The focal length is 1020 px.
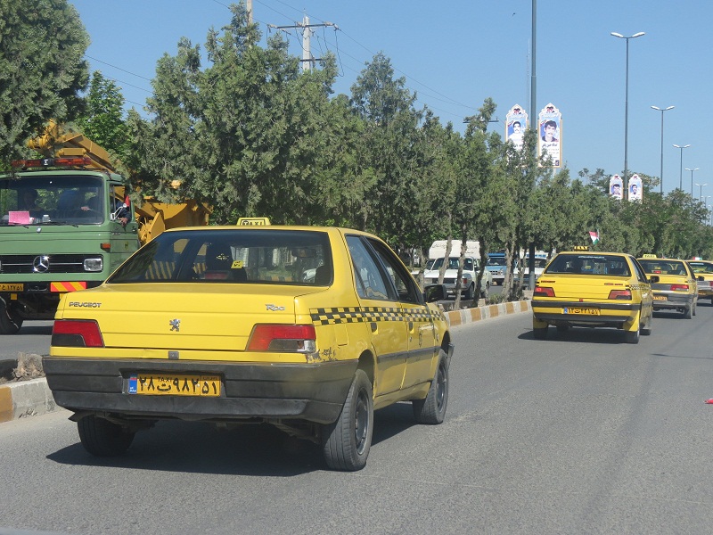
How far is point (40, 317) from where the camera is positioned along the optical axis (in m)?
16.6

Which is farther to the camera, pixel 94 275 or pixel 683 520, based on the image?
pixel 94 275

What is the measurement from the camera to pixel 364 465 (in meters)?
6.63

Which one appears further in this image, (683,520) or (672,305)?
(672,305)

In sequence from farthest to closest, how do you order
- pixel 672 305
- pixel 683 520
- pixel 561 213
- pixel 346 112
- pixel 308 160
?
pixel 561 213, pixel 672 305, pixel 346 112, pixel 308 160, pixel 683 520

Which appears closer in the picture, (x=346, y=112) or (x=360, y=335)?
(x=360, y=335)

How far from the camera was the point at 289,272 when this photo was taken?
6605 millimetres

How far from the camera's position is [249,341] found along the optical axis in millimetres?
5840

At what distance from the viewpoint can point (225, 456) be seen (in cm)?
690

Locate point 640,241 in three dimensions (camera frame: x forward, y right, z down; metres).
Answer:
(66.62, 18.60, -1.72)

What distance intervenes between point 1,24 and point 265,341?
562 centimetres

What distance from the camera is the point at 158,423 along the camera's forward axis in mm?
8227

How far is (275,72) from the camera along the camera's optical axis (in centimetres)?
1867

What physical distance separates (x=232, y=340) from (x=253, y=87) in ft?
43.3

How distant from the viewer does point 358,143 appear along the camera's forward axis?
2339 cm

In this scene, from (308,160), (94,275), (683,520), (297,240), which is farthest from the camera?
(308,160)

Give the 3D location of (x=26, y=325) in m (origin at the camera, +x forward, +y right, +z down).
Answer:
(20.75, -6.74, 1.17)

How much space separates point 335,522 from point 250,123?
1365 centimetres

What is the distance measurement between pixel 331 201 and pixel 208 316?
631 inches

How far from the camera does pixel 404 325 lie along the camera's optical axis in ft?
24.5

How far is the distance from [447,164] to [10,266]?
12649 millimetres

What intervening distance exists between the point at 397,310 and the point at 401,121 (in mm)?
16724

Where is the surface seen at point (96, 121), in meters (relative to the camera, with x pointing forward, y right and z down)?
(35.31, -9.02, -5.06)
